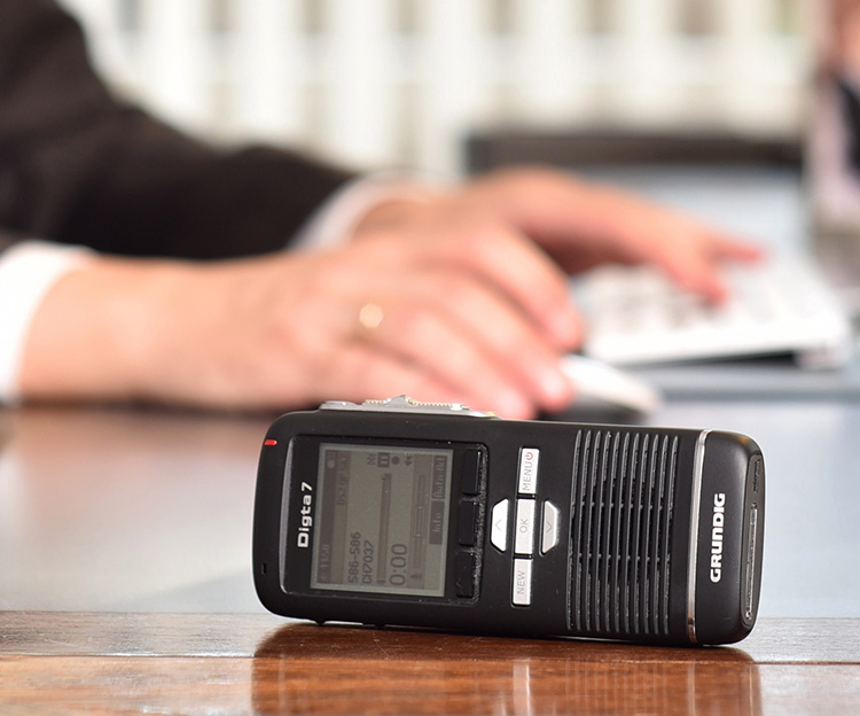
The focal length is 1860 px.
quick check: the white shirt cuff located at (356, 208) or the silver trim on recorder closer to cam? Answer in a sentence.
Answer: The silver trim on recorder sits closer.
For the log: distance between the silver trim on recorder located at (694, 534) and the white shirt cuff located at (356, 208) in millimeters? Tell me briefly.
Answer: Just about 474 millimetres.
How much distance lies between the recorder black casing located at (515, 524) and the recorder speaker grille located at (623, 532), point to point in millimeters? Answer in a sentence.
Answer: The distance is about 25 millimetres.
Measure how far the spot at pixel (734, 538) and the spot at pixel (4, 558) are from each other. I need it in millimeters. Tell me briefly.
Answer: About 190 millimetres apart.
